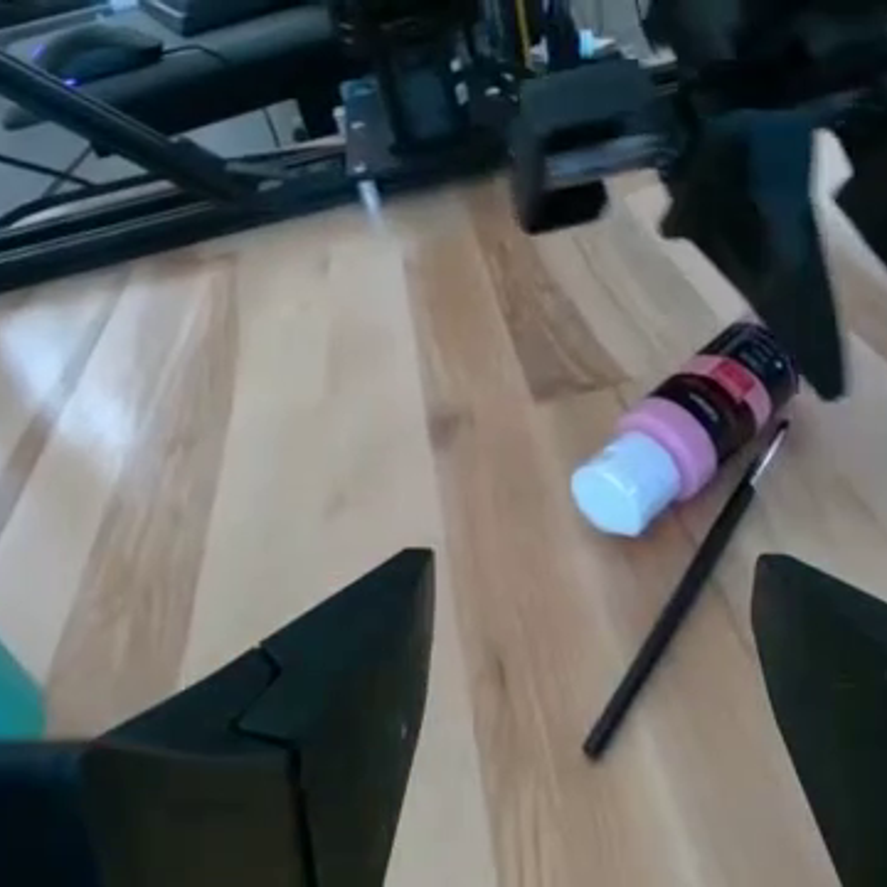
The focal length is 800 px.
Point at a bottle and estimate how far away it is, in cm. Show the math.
Position in the image: (708, 407)
Edge pixels: (649, 396), (718, 466)
Span in pixels = √((718 - 649)² + (466 - 396)²) = 98 px
Actual span ≈ 3.1 cm
Depth = focal length · actual span / span in pixels = 800 · 3.1 / 98 = 25.3 cm
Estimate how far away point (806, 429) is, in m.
0.277
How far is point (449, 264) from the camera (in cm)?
43.7
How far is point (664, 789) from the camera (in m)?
0.188
